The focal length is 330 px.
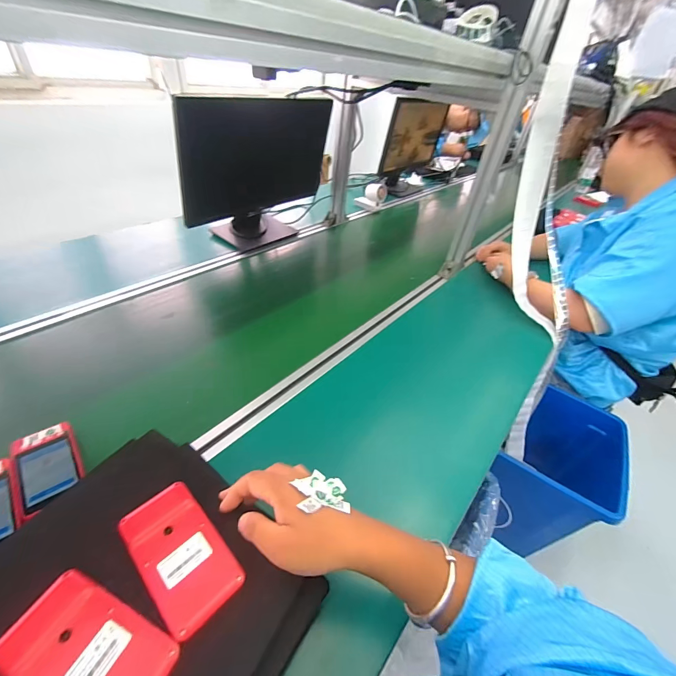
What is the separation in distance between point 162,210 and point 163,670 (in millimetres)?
1857

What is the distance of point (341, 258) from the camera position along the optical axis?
124.6cm

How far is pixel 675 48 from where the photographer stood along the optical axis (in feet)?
5.88

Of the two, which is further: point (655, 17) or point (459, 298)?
point (655, 17)

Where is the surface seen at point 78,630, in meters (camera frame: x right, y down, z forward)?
(-0.196, 0.221, 0.250)

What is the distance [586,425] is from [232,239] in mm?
1117

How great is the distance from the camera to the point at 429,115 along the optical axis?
143.6 centimetres

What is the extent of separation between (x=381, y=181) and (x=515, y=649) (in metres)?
1.60

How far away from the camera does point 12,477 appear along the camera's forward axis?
40.5 centimetres

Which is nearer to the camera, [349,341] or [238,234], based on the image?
[349,341]

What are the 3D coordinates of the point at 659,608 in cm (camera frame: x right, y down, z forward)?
(113.8, 95.9, 117.4)

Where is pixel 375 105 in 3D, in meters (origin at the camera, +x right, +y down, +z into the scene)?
(0.228, -1.432, 2.041)

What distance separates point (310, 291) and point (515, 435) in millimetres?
748

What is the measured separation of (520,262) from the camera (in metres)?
0.80

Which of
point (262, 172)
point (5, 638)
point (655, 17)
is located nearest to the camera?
point (5, 638)

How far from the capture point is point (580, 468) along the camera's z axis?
87.8cm

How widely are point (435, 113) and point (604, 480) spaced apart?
58.80 inches

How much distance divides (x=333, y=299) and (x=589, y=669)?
110.1cm

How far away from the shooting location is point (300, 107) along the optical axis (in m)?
0.88

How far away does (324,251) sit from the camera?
3.838 feet

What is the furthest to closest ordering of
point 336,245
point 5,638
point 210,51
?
point 336,245, point 210,51, point 5,638

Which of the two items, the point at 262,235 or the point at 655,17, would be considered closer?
the point at 262,235

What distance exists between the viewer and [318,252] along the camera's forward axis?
1.15m
